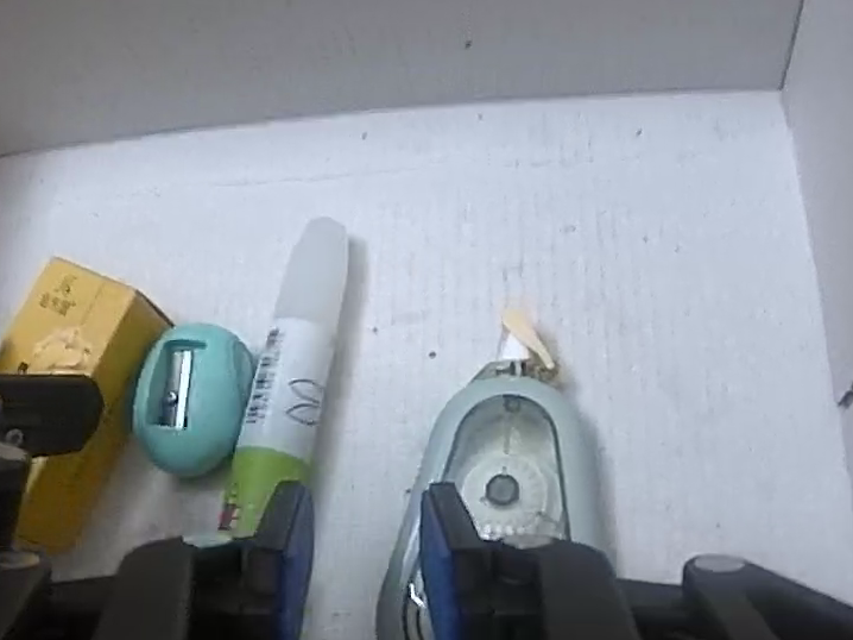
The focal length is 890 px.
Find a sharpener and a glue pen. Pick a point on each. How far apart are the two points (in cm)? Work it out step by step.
Sharpener: at (188, 401), depth ≈ 22.2 cm
Glue pen: at (301, 353), depth ≈ 22.3 cm
Gap in the image plane ≈ 3.1 cm
Depth gap = 22.3 - 22.2 = 0.1 cm
Distance = sqrt(gap in the image plane^2 + depth gap^2) = sqrt(3.1^2 + 0.1^2) = 3.1 cm
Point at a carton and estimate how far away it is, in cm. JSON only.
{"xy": [69, 342], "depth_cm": 22.1}
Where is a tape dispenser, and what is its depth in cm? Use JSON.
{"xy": [497, 496], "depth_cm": 19.8}
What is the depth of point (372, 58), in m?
0.25
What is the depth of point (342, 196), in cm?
26.1
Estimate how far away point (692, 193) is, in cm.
23.8
